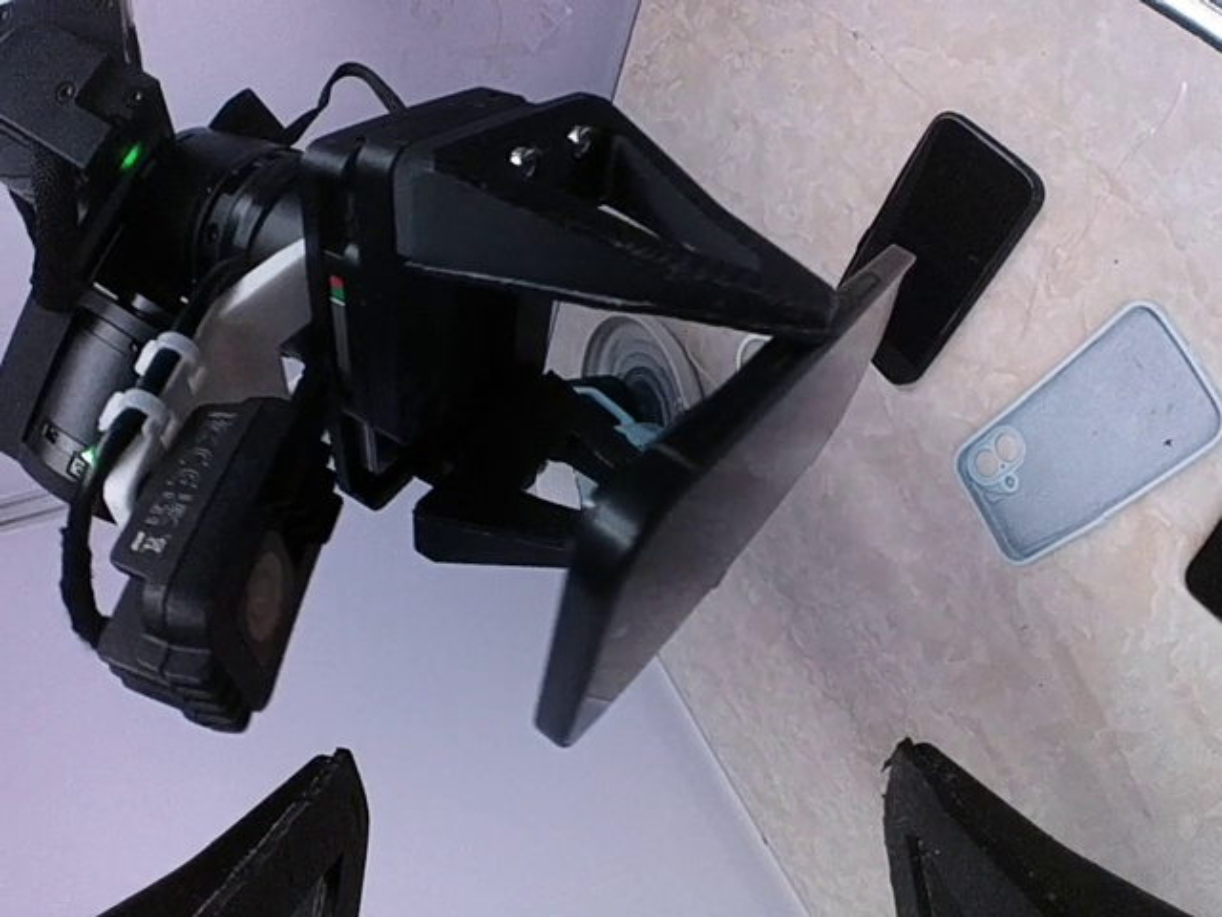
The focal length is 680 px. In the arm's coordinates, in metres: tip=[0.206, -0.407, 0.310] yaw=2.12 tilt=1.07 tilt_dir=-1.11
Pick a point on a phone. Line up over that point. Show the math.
Phone: at (965, 199)
Where the gripper would land: (1191, 442)
Error right in the image ≈ -0.138 m
Error up in the image ≈ 0.093 m
Image right, in the arm's axes = (cos(yaw), sin(yaw)) = (cos(2.12), sin(2.12)) = (-0.522, 0.853)
Image up, in the arm's axes = (-sin(yaw), cos(yaw)) = (-0.853, -0.522)
Move = error right × image right + error up × image up = -0.138 × (-0.522, 0.853) + 0.093 × (-0.853, -0.522) = (-0.007, -0.166) m
Target = tip + move = (0.206, -0.407) + (-0.007, -0.166) = (0.199, -0.573) m
Distance to move = √((-0.007)² + (-0.166)²) = 0.166 m
Lined up already (within 0.02 m)? 0.166 ≥ 0.02, so no
